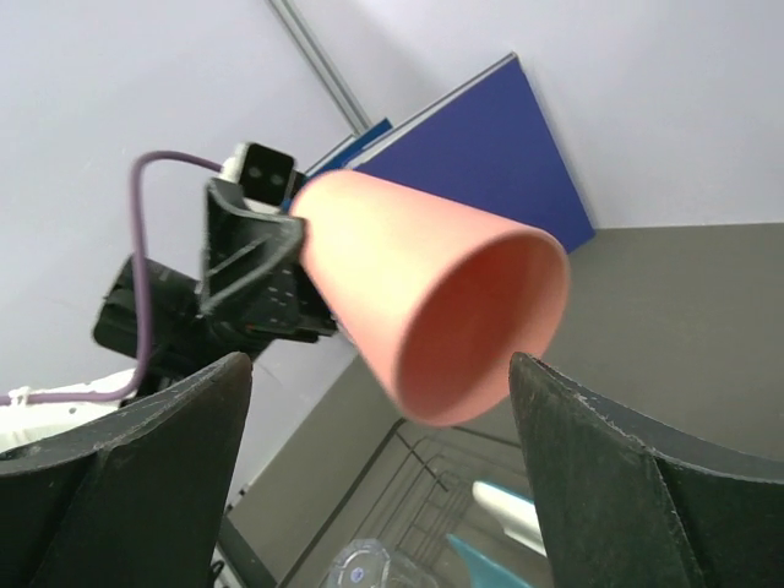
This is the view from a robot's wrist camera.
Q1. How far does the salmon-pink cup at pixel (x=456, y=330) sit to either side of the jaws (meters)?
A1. right by 0.033 m

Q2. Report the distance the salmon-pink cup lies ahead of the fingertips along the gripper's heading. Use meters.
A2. 0.048 m

